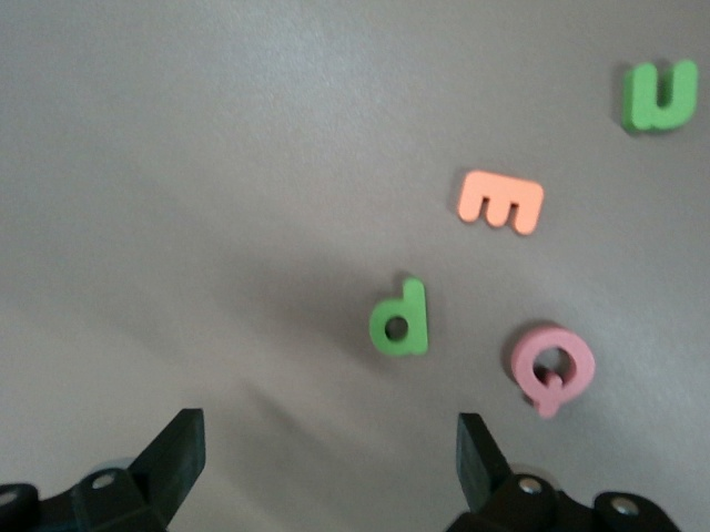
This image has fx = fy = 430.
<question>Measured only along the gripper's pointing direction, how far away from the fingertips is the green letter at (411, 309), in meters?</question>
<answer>0.021 m in the pointing direction.</answer>
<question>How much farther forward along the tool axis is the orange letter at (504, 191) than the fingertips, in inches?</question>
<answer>Approximately 0.7 in.</answer>
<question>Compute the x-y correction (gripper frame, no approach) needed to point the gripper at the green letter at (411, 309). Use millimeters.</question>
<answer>Move 32 mm to the right and 44 mm up.</answer>
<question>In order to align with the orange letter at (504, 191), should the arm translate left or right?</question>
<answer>Pretty sure it's right.</answer>
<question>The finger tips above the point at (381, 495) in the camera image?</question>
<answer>Yes.</answer>
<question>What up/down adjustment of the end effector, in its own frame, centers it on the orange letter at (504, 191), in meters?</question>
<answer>Move 0.093 m up.</answer>
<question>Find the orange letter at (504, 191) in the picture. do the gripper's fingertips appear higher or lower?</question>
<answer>The gripper's fingertips are lower in the picture.</answer>
